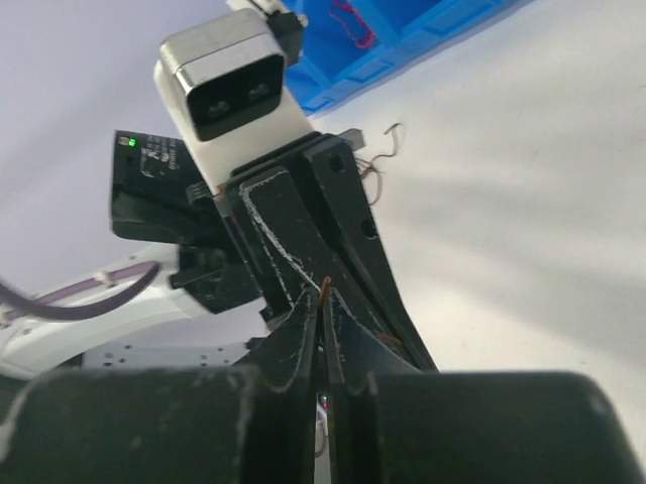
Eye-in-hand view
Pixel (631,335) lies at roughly 26.1 cm from the camera.
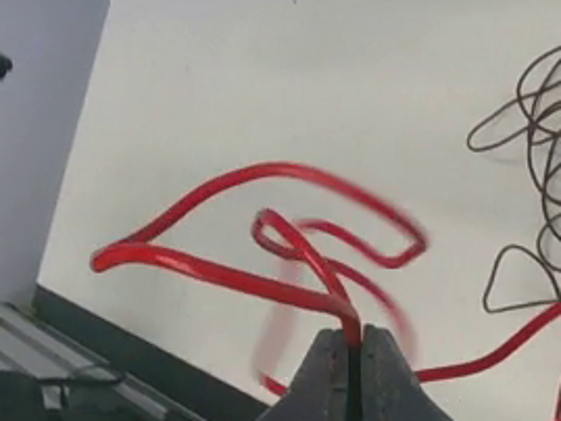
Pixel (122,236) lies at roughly 71.0 cm from the camera.
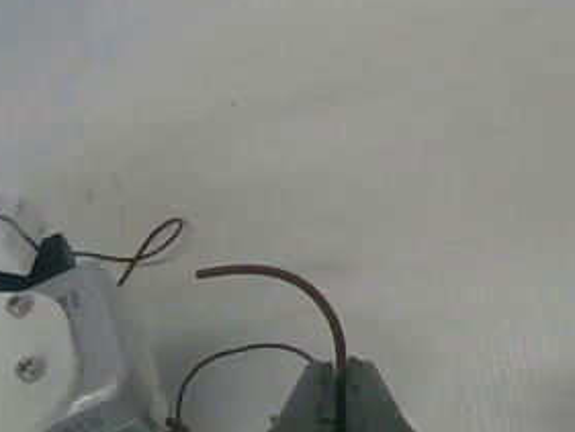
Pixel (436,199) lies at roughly 33.7 cm from the camera.
